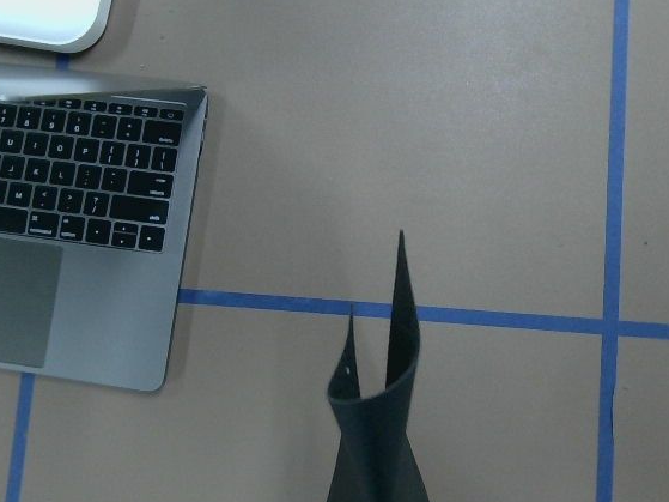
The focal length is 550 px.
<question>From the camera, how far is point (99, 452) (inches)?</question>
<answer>Relative to the camera, point (99, 452) sits at a depth of 15 in.</answer>
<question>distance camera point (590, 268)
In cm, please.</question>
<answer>Point (590, 268) has a depth from the camera of 37 cm.</answer>
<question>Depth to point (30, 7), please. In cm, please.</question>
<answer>Point (30, 7) appears at a camera distance of 39 cm.</answer>
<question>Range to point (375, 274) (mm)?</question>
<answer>The distance between the lens and point (375, 274) is 374 mm.</answer>
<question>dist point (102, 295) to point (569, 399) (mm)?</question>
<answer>Going straight from point (102, 295) to point (569, 399) covers 318 mm.</answer>
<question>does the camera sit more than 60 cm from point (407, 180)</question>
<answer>no</answer>
